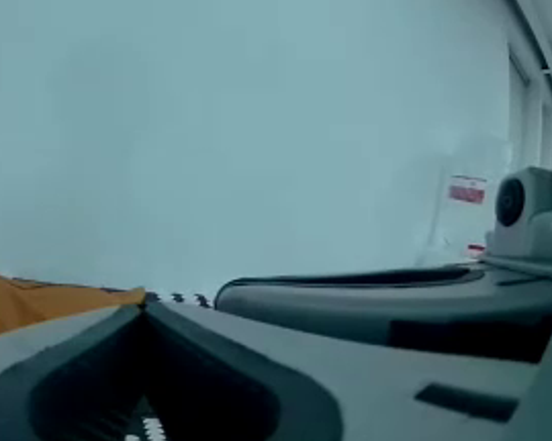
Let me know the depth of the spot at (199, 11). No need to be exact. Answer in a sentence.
I'd estimate 67 cm.

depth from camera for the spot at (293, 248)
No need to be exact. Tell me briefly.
103 cm from the camera.

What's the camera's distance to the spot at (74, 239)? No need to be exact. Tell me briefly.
Estimated at 60 cm.

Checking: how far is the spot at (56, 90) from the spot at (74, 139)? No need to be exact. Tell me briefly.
Best guess: 12 cm.

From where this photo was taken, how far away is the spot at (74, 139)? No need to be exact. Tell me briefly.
Around 55 cm.

